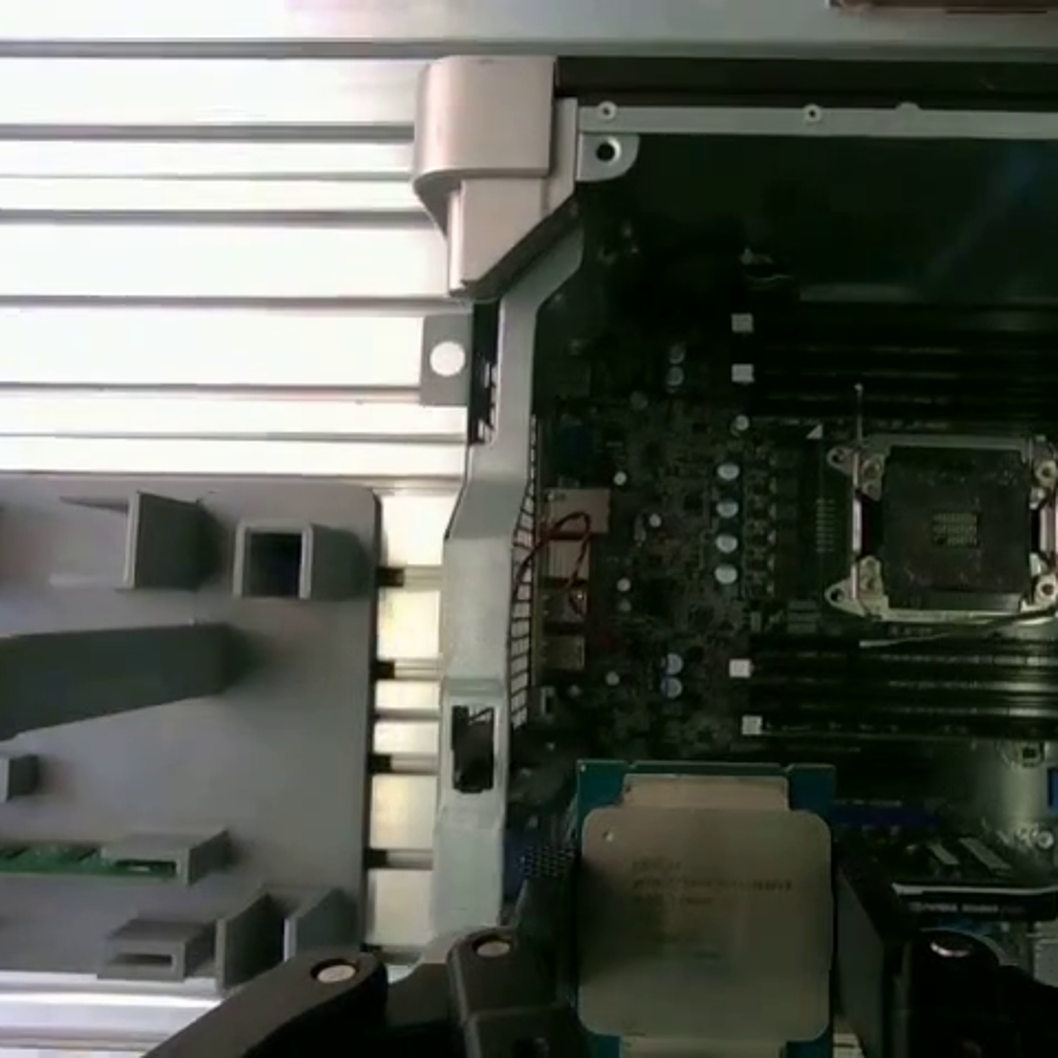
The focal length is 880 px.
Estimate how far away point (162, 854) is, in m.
0.342
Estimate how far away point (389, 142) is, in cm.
39.2
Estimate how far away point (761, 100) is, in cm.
21.2
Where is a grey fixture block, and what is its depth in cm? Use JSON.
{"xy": [16, 684], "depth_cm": 24.3}
